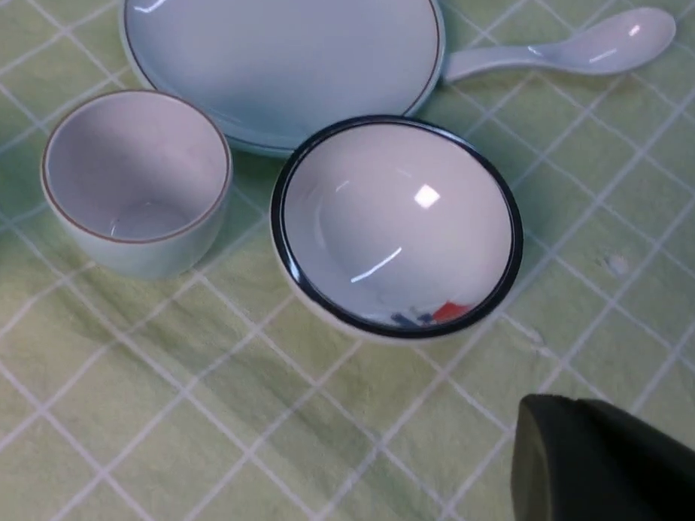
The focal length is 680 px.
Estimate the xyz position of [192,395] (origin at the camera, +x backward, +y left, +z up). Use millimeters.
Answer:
(-301, 70, -60)

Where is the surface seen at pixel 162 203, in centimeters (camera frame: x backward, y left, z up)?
(-33.5, 9.2, 2.9)

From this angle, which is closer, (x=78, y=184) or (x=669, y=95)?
(x=78, y=184)

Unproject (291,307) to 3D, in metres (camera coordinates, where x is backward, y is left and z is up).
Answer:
(-0.328, 0.027, -0.023)

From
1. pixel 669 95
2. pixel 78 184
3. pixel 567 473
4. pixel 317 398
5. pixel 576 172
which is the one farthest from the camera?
pixel 669 95

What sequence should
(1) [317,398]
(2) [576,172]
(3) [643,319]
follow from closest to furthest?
(1) [317,398]
(3) [643,319]
(2) [576,172]

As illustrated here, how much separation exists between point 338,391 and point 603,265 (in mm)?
160

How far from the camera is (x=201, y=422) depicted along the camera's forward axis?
29.8cm

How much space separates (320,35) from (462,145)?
125mm

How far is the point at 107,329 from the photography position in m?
0.306

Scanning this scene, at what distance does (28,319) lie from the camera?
0.302 metres

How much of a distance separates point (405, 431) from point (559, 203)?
15.7 cm

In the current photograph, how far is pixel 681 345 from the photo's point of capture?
1.172 feet

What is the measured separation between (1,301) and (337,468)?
17.0cm

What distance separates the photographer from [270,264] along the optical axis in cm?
33.5

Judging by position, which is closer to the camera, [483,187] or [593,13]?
[483,187]

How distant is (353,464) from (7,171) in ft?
0.721

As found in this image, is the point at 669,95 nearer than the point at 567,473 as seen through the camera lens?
No

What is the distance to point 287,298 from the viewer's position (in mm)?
329

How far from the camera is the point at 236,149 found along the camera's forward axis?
34.6 cm

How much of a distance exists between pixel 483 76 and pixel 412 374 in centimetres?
19.1

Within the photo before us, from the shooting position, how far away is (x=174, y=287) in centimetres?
32.1

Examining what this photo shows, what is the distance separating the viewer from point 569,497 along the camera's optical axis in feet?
0.295
